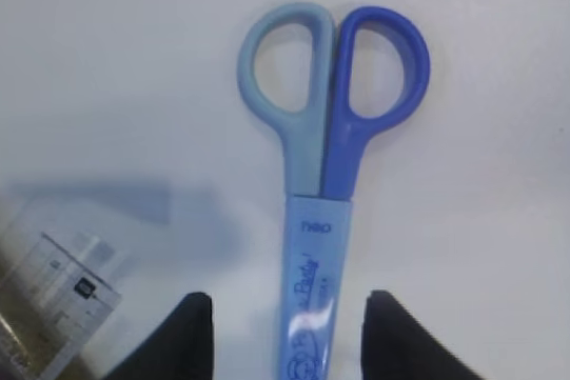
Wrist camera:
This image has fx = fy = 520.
[request] Looking at this frame, how far are the fingertips from the blue scissors near (320, 198)?
[reply] 47 millimeters
